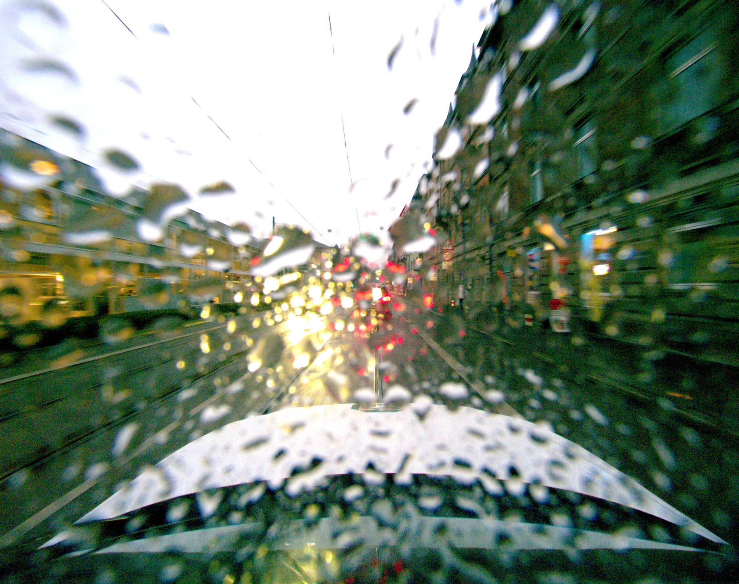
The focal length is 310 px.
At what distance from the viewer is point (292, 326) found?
1245cm

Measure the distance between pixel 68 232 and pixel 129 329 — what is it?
658cm

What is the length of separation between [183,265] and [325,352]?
1834cm

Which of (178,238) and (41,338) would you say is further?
(178,238)

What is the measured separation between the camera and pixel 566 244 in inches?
409

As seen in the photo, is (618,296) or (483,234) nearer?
(618,296)

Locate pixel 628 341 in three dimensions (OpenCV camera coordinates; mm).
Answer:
(6815, 1278, 8041)

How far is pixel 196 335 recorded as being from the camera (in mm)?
10023

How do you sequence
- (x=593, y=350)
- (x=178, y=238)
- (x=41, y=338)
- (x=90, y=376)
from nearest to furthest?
(x=90, y=376), (x=593, y=350), (x=41, y=338), (x=178, y=238)

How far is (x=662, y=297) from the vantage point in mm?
7191

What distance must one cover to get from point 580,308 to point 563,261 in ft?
5.46

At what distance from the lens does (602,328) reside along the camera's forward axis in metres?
8.90

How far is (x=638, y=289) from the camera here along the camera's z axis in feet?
25.5

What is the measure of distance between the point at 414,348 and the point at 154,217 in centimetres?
1992

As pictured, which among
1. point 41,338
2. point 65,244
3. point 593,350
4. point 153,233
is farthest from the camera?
point 153,233

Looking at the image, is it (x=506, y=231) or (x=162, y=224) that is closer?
(x=506, y=231)

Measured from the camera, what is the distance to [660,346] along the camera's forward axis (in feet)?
23.5

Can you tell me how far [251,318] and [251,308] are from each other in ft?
17.5

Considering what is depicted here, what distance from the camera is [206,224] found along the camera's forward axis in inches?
946

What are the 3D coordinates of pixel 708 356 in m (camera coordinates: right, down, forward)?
(6.78, 1.27, 6.10)

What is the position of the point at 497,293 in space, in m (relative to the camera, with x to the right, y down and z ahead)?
(7.11, 0.08, 17.02)

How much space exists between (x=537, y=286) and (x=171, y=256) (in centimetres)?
2113

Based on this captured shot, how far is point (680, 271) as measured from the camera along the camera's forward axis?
7.08 metres
